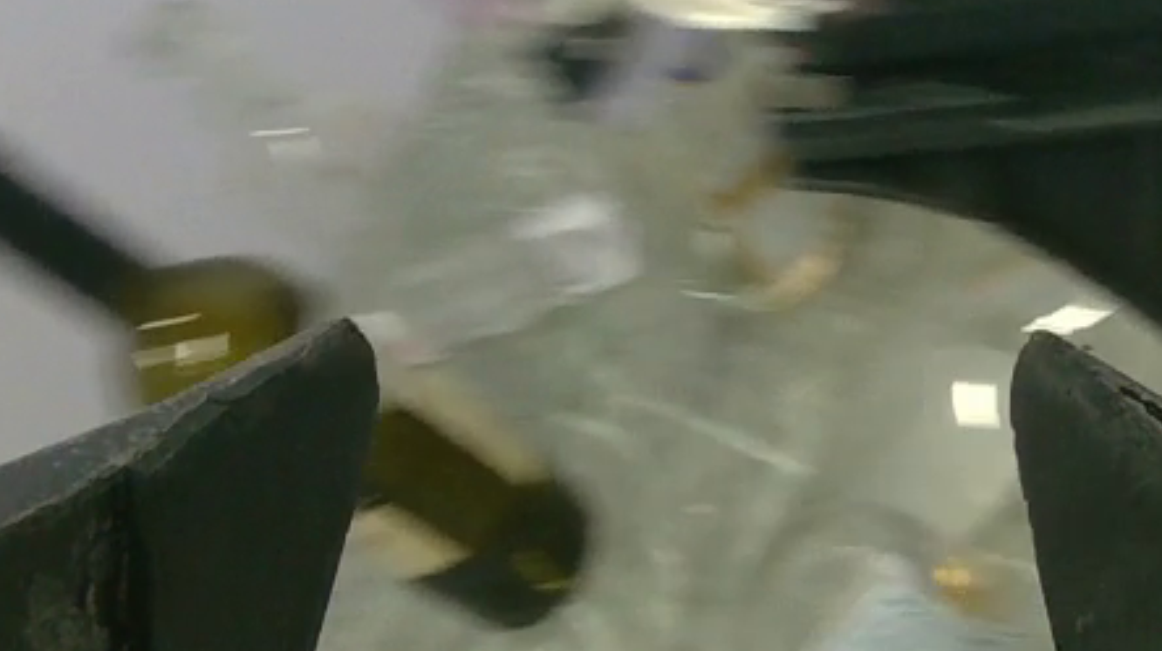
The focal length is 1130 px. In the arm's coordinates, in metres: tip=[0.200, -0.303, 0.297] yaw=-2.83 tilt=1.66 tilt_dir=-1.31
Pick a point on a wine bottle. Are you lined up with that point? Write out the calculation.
Wine bottle: at (472, 521)
Where the gripper would land if lowered vertically: below the image
Offset right in the image ≈ -0.225 m
Offset up in the image ≈ 0.137 m
Image right, in the arm's axes = (cos(yaw), sin(yaw)) = (cos(-2.83), sin(-2.83)) = (-0.952, -0.307)
Image up, in the arm's axes = (-sin(yaw), cos(yaw)) = (0.307, -0.952)
Move = offset right * image right + offset up * image up = -0.225 * (-0.952, -0.307) + 0.137 * (0.307, -0.952) = (0.256, -0.061) m
New position = tip + move = (0.200, -0.303) + (0.256, -0.061) = (0.456, -0.364) m
Length of the move = sqrt(0.256^2 + (-0.061)^2) = 0.263 m
Lined up (within 0.02 m)? 0.263 >= 0.02, so no
